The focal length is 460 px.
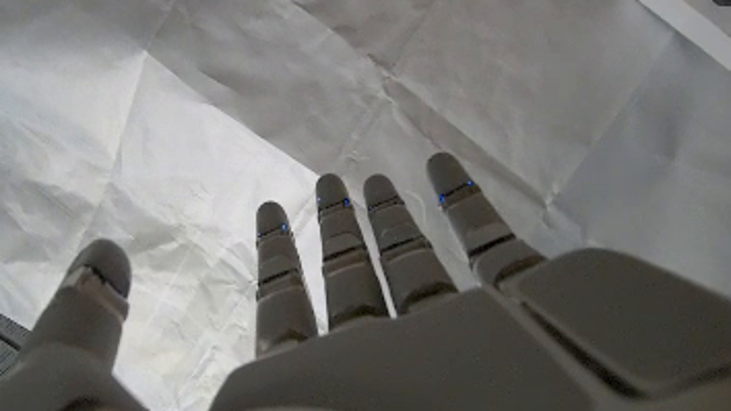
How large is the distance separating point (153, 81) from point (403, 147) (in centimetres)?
28.5

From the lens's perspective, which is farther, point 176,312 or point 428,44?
point 176,312

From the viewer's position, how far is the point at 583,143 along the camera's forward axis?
1.893ft

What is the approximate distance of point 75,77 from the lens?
1.562 feet

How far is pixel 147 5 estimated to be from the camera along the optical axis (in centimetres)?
45.8

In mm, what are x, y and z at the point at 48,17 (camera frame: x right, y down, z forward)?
(-355, -195, 455)

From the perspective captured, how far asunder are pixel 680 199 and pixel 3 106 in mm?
826

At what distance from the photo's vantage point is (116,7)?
0.455 metres

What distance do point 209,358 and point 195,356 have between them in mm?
23

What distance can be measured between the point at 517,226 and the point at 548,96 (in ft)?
0.451

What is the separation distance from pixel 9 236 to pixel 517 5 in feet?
2.293

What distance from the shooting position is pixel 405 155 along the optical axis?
52.3cm

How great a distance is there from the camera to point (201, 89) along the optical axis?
0.476 m

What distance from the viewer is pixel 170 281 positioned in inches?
23.80

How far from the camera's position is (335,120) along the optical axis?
0.502 metres

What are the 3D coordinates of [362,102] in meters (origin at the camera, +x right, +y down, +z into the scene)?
(-0.007, -0.103, 0.505)

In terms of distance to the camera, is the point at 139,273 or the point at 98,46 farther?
the point at 139,273

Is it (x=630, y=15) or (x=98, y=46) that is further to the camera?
(x=630, y=15)

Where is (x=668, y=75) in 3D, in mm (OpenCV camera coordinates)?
(320, -132, 581)

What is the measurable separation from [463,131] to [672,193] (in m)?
0.260

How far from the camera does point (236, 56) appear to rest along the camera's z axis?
0.476m
